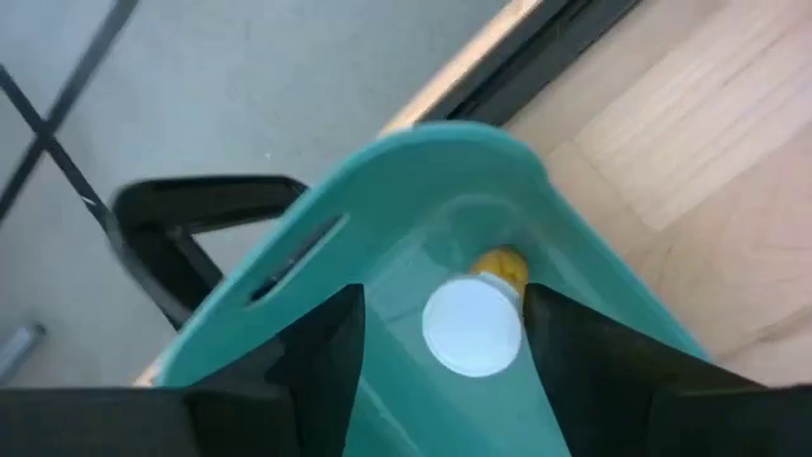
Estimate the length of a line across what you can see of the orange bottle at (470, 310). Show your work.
Physical span ≈ 2.4 cm
Edge pixels: (426, 306), (522, 315)
Apparent span = sqrt((522 - 426)^2 + (315 - 306)^2) = 96 px
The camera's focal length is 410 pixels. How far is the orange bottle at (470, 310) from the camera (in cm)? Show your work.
Depth = focal length * physical span / apparent span = 410 * 2.4 / 96 = 10.2 cm
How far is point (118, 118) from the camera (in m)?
1.318
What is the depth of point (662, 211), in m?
0.142
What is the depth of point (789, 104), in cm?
12.7
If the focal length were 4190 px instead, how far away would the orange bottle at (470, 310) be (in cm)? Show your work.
Depth = focal length * physical span / apparent span = 4190 * 2.4 / 96 = 104.8 cm
